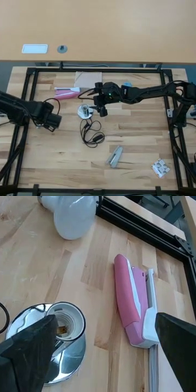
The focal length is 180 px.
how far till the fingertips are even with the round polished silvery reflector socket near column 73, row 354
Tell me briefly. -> The round polished silvery reflector socket near column 73, row 354 is 8.2 centimetres ahead.
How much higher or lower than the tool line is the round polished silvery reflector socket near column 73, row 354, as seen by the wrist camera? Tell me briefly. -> Nudge it 9.1 centimetres down.
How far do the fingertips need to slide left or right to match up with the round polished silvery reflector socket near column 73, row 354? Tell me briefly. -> 2.9 centimetres to the left, roughly.
